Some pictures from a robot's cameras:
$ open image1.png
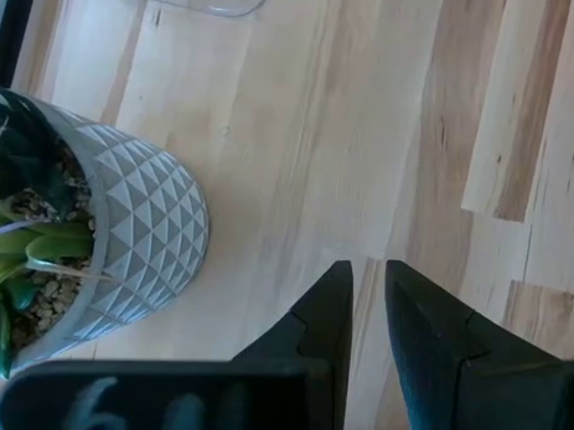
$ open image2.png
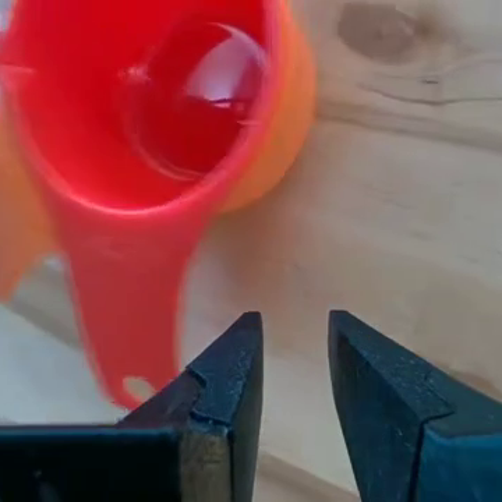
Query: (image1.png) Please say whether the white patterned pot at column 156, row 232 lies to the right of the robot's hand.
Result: No
